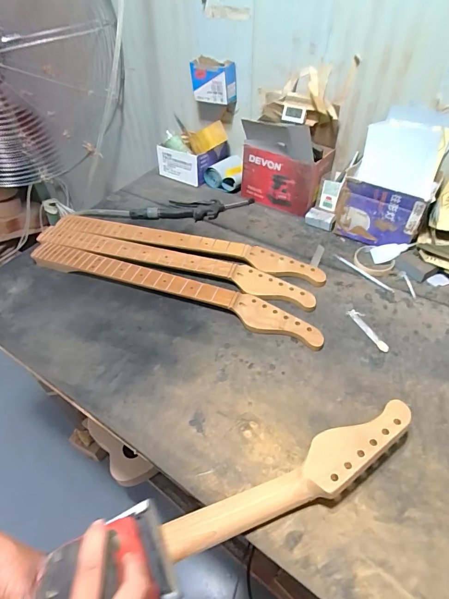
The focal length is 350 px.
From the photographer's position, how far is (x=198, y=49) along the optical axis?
0.96 meters

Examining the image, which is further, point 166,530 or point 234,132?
point 234,132

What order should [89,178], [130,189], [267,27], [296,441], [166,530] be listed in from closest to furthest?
1. [166,530]
2. [296,441]
3. [267,27]
4. [130,189]
5. [89,178]

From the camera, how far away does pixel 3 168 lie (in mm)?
1115

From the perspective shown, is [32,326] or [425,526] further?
[32,326]

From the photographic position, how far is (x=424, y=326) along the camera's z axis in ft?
2.13

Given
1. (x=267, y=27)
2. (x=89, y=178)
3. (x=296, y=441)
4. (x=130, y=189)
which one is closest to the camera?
(x=296, y=441)

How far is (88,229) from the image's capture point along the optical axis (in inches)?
32.82

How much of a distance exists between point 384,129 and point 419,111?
0.07 m

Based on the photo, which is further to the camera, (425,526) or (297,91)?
(297,91)

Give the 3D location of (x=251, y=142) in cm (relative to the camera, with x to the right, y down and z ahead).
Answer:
(6.6, -38.0, 84.5)

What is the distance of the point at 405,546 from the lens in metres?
0.43

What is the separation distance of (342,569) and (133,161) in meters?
1.37

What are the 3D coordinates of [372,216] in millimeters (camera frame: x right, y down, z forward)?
(325, -183, 768)

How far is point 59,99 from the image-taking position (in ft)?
3.30

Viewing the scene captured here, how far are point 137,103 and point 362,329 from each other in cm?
99.3

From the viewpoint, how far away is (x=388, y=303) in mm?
693

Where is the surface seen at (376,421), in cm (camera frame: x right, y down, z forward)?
(21.1, 17.0, 48.4)

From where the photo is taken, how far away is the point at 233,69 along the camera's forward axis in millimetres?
845

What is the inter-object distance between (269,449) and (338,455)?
0.10 meters

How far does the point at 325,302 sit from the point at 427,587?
44.7 cm

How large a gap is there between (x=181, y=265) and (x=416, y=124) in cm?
59.1

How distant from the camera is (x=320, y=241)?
0.84 m
